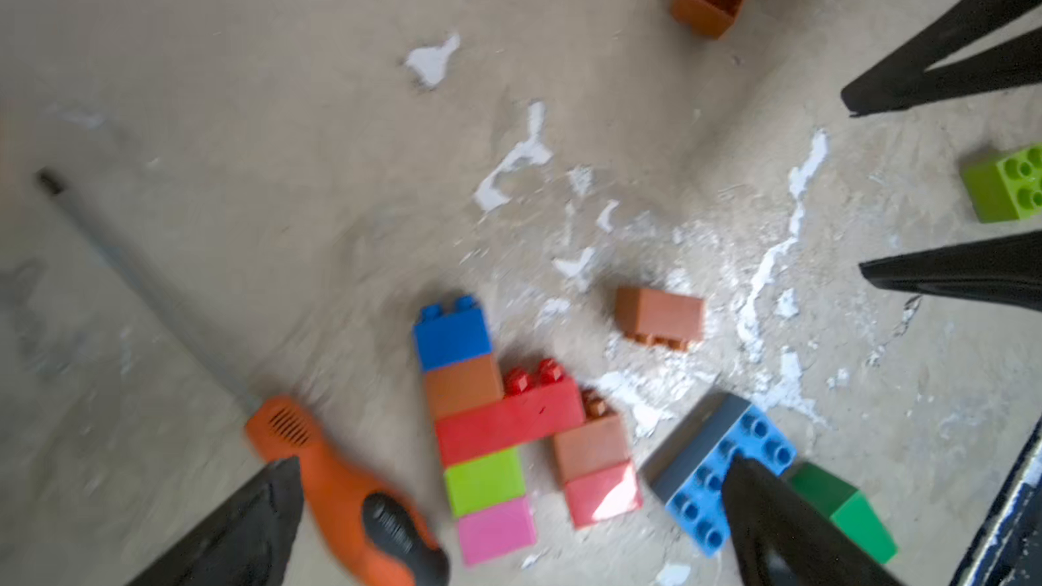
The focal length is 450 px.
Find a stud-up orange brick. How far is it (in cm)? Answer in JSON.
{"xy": [656, 317], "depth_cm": 20.1}
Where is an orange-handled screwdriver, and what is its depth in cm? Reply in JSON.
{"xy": [374, 532], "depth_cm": 18.1}
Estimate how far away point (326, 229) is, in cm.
22.1
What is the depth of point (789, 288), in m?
0.241
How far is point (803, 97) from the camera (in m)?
0.252
